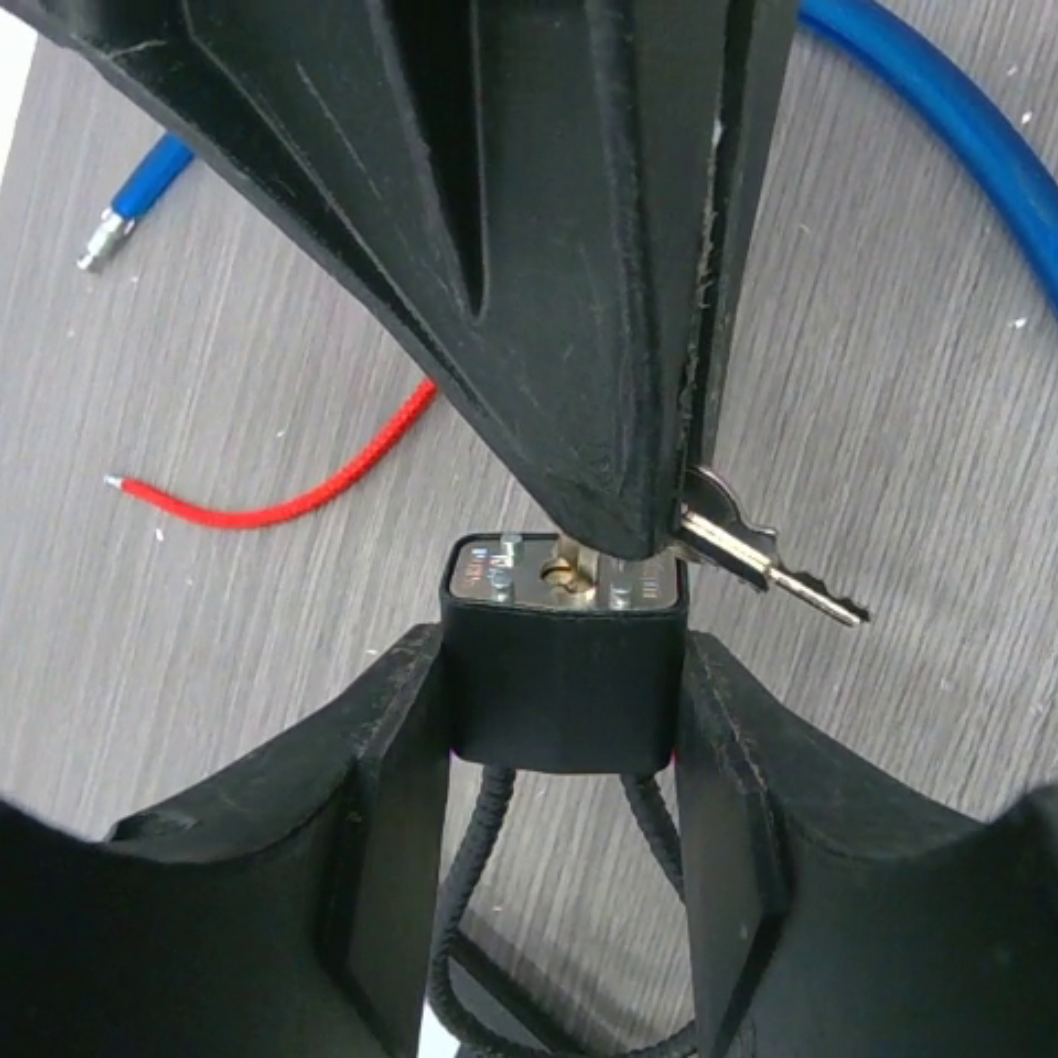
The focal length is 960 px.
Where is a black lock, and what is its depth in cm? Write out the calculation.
Location: (565, 627)
Endpoints: (441, 653), (684, 653)
Span in the image = 684 - 441 = 243 px
Physical span ≈ 3.3 cm
Depth = focal length · physical span / span in the image = 960 · 3.3 / 243 = 13.0 cm
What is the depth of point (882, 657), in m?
0.209
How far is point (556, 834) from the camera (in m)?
0.252
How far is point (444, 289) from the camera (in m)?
0.105
